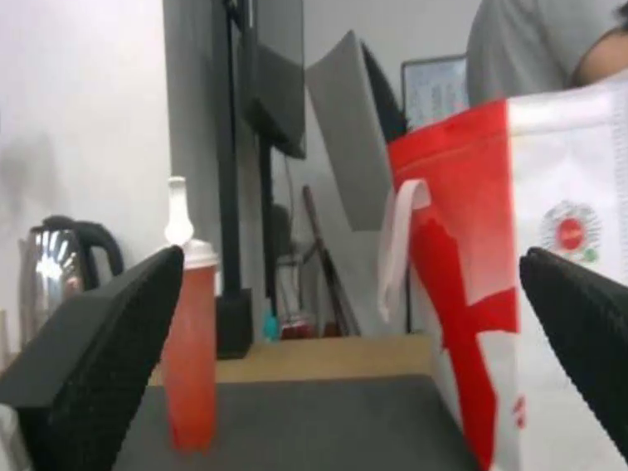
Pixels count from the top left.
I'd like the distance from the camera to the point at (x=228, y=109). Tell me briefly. About 101.2 cm from the camera.
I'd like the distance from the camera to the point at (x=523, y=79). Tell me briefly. About 100.4 cm from the camera.
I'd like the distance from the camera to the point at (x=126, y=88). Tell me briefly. About 92.2 cm from the camera.
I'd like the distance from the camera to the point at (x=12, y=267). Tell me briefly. About 96.0 cm from the camera.
